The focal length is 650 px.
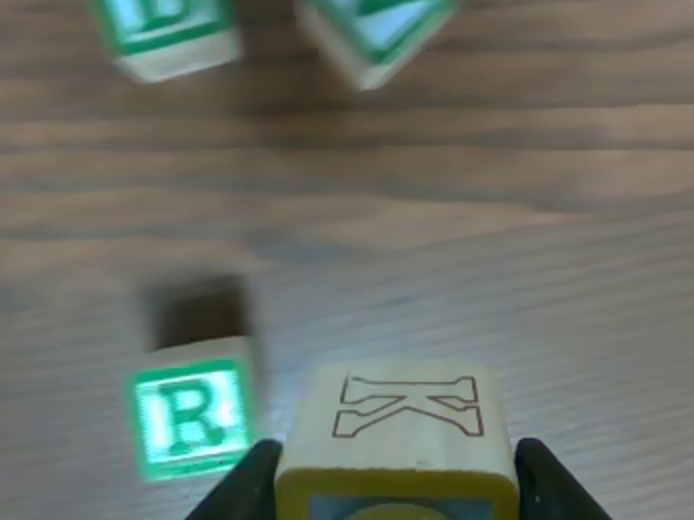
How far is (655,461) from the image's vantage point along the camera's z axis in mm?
215

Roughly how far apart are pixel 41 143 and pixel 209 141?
0.049 metres

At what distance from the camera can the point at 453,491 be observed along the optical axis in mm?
78

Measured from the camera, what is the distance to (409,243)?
205 millimetres

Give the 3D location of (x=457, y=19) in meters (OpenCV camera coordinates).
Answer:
(0.035, -0.076, 0.201)

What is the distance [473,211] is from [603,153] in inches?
1.87

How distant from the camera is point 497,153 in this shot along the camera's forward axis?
204 mm

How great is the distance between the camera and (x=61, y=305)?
0.655 ft

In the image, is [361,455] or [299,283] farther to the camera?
[299,283]

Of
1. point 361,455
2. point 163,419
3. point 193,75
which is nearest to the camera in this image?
point 361,455

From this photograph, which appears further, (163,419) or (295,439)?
(163,419)

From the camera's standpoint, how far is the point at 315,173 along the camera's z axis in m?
0.202

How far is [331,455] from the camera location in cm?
8.3

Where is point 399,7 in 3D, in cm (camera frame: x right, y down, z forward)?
(1.4, -6.7, 17.0)

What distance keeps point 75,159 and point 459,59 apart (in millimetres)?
121

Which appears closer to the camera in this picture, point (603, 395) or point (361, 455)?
point (361, 455)

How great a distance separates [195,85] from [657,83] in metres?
0.148

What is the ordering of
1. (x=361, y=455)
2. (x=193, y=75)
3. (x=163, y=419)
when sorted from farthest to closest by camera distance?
(x=193, y=75) > (x=163, y=419) > (x=361, y=455)

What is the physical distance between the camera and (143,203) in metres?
0.199

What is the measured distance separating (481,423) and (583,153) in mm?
144

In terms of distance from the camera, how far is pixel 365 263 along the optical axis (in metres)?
0.204

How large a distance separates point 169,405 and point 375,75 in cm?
10.5

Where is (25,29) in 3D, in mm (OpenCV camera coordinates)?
(-94, -68, 194)
